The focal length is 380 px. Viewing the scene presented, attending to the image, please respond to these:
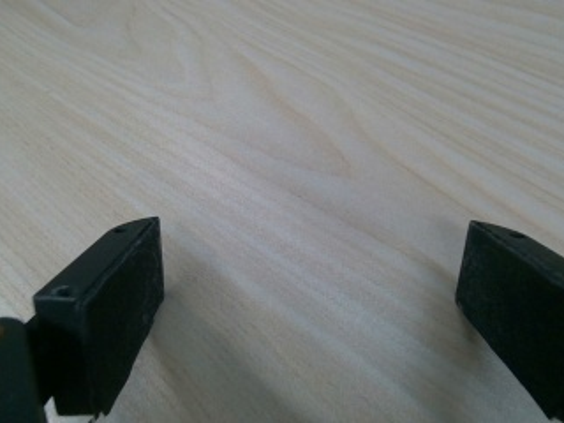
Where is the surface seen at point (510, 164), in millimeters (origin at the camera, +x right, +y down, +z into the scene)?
(75, -15, 127)

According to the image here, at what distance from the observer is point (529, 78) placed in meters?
0.15

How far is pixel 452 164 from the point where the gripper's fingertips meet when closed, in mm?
56

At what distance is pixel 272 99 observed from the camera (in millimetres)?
139

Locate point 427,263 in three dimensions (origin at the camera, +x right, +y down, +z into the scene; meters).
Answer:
(0.041, 0.015, 0.109)

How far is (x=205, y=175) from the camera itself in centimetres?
12.2

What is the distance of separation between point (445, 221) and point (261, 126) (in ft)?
0.22

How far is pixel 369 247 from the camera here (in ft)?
0.36

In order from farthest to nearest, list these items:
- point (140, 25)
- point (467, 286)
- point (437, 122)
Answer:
point (140, 25)
point (437, 122)
point (467, 286)

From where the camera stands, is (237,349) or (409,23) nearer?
(237,349)

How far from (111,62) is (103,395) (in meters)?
0.13

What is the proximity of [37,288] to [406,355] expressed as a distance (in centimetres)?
10.0

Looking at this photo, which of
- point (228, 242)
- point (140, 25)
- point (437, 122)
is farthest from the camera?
point (140, 25)

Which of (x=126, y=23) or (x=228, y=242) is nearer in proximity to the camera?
(x=228, y=242)

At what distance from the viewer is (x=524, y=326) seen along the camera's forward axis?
7.2 centimetres

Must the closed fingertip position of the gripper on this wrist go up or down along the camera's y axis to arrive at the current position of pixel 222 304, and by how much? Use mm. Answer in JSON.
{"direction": "down", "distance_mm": 18}

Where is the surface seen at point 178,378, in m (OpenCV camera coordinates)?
(-0.025, 0.041, 0.093)

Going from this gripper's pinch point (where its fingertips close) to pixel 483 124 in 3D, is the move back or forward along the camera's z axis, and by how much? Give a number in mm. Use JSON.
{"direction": "forward", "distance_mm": 22}

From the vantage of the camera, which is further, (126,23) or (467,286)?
(126,23)

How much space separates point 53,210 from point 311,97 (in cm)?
9.3

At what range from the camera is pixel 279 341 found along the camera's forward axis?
0.10 meters

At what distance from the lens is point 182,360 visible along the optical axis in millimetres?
95

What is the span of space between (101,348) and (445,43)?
6.35 inches

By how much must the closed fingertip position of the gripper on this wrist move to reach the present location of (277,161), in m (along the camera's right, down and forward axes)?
(-0.008, -0.023, 0.013)

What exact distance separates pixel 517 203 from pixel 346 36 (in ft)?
0.30

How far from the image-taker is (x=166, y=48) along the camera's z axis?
15.1 cm

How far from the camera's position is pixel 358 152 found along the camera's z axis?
12.8 cm
